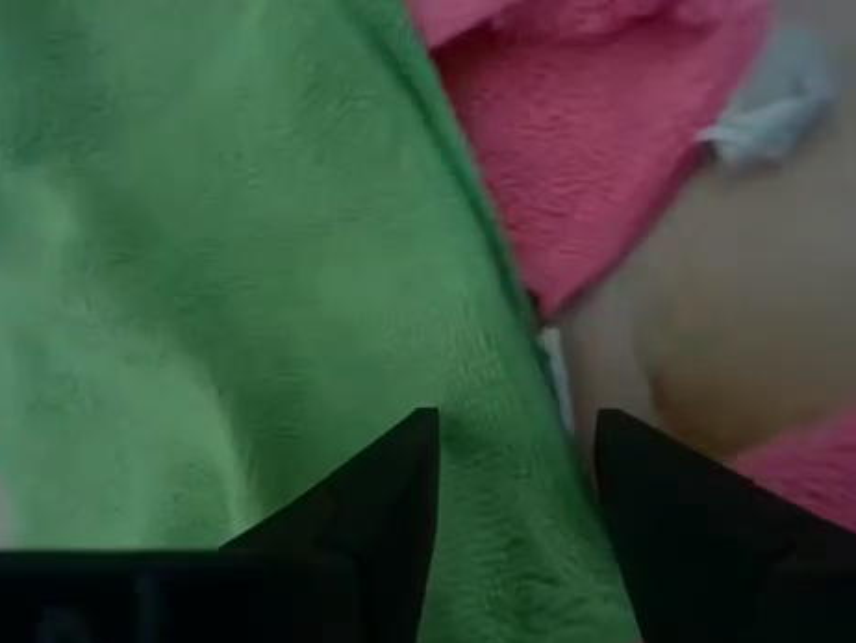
Does the pink towel located at (591, 82) appear on the left or right relative to the tool tip? Answer: right
Does the green fabric located at (193, 256) appear on the left or right relative to the tool tip? Answer: left
What is the projected distance from the fingertips to the pink towel located at (591, 82) along the approach direction? Answer: 30 millimeters
Please tell me how far I should go up or down in the gripper's own frame to center on the pink towel located at (591, 82). Answer: 62 millimeters up
up or down in the cam view to aim at the green fabric located at (193, 256) Answer: up
How far must I push the gripper forward so the fingertips line up with the green fabric located at (193, 256)? Answer: 44 millimeters
